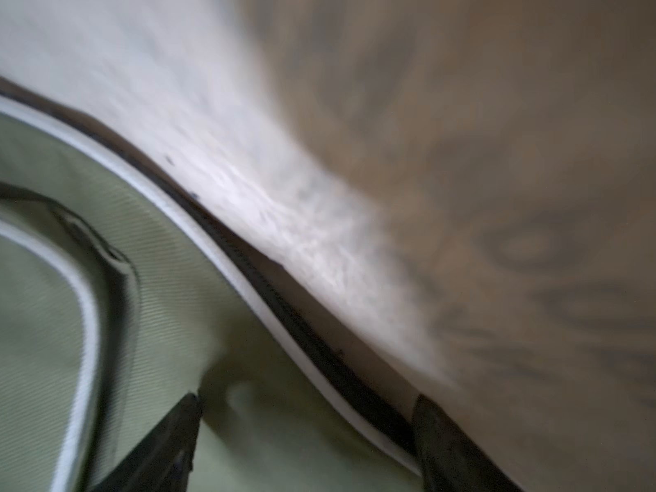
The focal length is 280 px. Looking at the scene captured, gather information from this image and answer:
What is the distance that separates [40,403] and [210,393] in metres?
0.064

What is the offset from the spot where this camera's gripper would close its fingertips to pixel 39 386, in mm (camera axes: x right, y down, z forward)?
(-97, -3, -4)

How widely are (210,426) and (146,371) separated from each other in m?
0.030

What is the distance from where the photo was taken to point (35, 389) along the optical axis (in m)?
0.091

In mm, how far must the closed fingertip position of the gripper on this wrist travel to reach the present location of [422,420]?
38

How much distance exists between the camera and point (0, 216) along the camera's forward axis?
0.081 m

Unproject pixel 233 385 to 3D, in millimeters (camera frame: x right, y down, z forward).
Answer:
(-34, 47, 97)

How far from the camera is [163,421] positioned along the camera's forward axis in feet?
0.241

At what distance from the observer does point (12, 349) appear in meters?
0.087

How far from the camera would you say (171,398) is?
98 mm

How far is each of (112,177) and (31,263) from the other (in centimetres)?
4.7

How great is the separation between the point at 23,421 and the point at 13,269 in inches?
2.11

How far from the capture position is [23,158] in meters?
0.078

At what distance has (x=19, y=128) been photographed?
0.073 metres

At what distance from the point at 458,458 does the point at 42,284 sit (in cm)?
14.3

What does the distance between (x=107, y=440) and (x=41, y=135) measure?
103 mm

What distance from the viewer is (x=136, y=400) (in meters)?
0.097

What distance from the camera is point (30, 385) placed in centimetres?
9.0

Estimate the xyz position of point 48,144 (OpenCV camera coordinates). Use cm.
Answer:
(-8.4, -2.8, 7.5)

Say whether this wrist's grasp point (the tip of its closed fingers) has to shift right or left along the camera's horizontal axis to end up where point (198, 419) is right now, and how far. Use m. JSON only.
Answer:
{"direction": "left", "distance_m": 0.035}

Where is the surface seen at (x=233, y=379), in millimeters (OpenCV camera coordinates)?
(-34, 45, 97)
